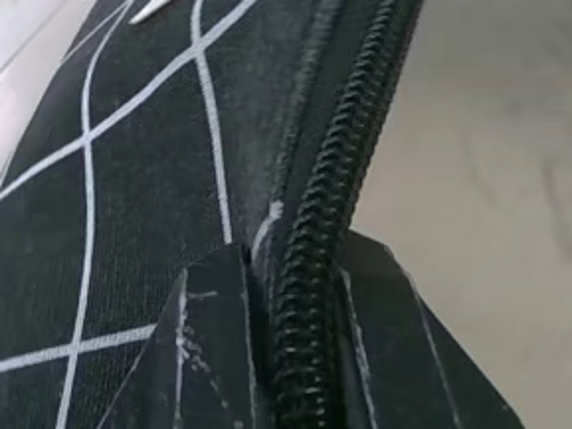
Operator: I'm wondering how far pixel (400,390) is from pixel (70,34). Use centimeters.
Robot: approx 19.4 cm
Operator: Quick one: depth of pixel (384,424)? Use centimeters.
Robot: I'd say 6.4 cm.
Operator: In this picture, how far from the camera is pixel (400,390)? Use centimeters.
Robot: Around 6.7 cm.
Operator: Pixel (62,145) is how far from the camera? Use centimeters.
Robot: About 17.0 cm from the camera.
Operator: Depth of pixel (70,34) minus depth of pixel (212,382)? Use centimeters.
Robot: My estimate is 16.6 cm.
